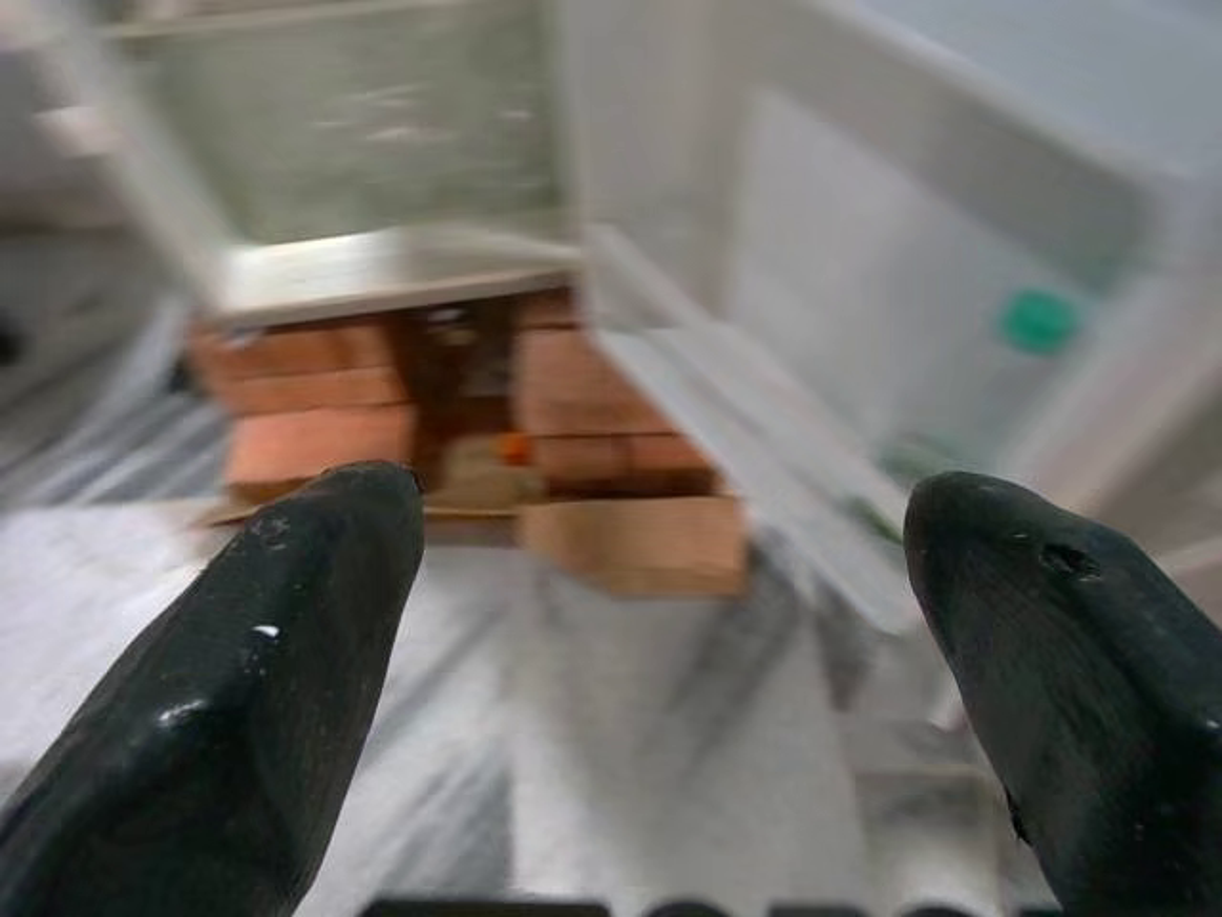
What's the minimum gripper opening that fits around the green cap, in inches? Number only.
1.3
